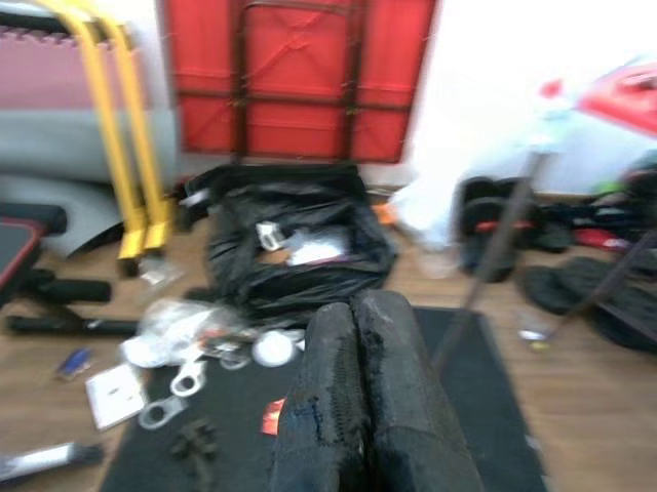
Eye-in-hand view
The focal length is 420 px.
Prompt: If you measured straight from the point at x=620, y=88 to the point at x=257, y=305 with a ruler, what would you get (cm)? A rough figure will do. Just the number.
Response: 91

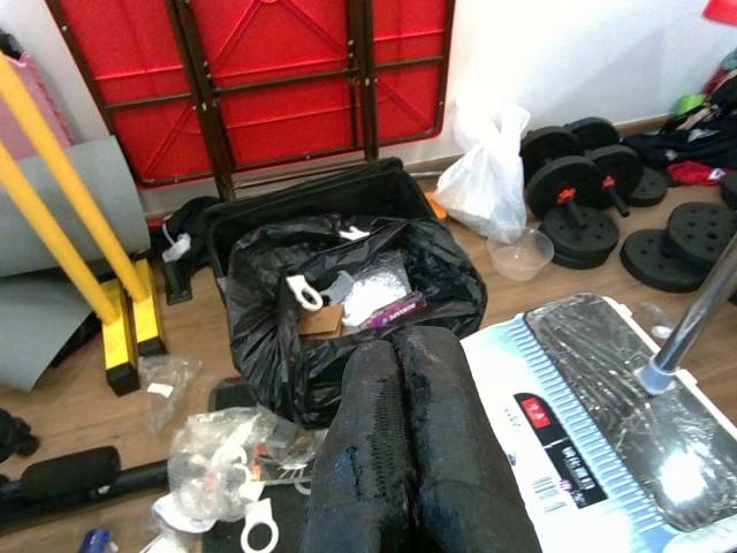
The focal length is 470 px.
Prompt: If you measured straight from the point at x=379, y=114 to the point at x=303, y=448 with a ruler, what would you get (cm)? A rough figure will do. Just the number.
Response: 84

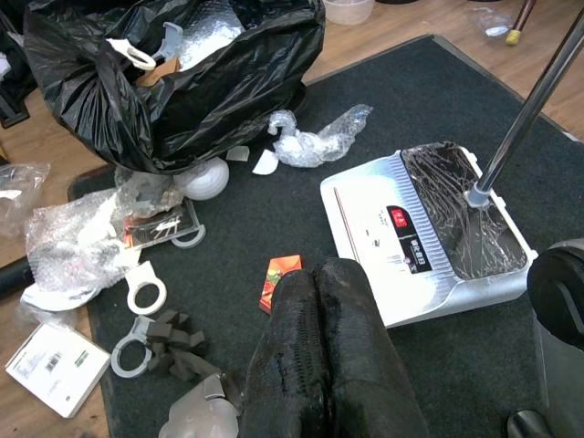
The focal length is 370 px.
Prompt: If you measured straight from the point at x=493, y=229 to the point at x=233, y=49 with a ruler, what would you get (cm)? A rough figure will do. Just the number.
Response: 49

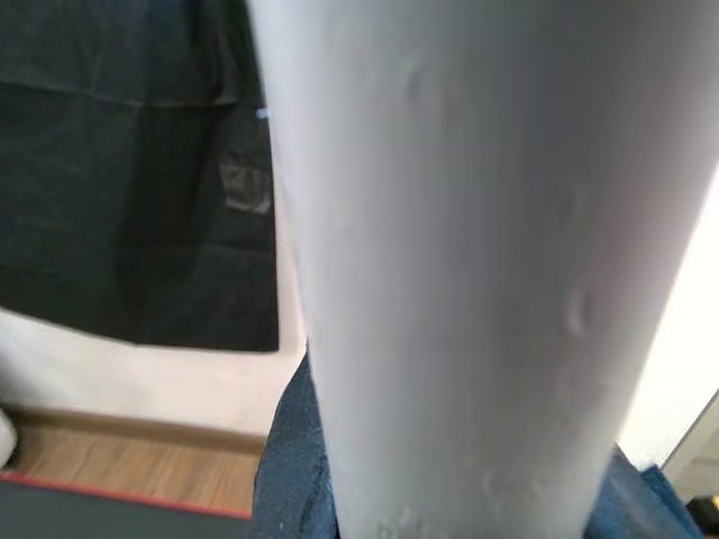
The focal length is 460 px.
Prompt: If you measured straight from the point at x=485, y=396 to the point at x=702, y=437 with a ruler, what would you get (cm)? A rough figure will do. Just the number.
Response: 90

